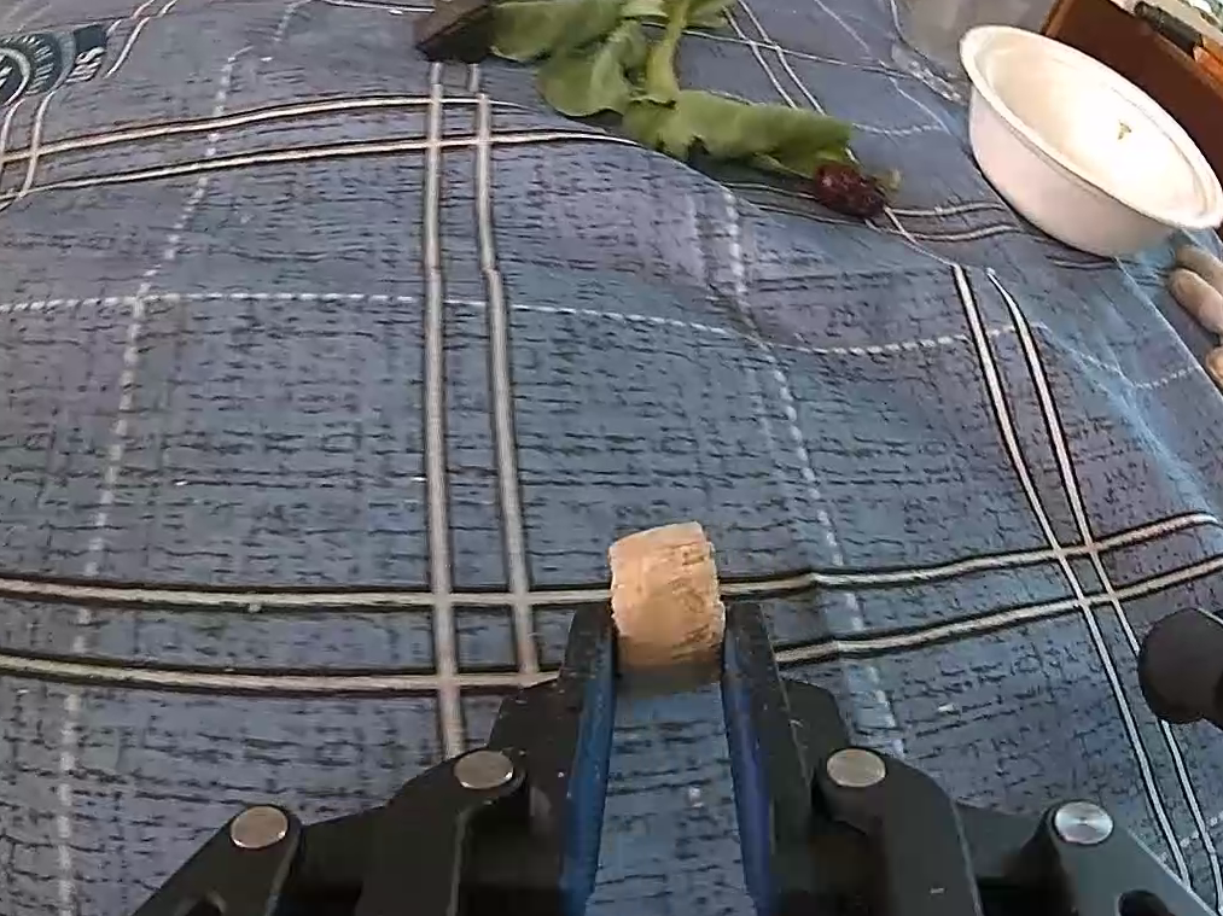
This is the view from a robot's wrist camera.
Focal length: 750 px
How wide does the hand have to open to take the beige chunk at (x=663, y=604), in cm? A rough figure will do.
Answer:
2 cm
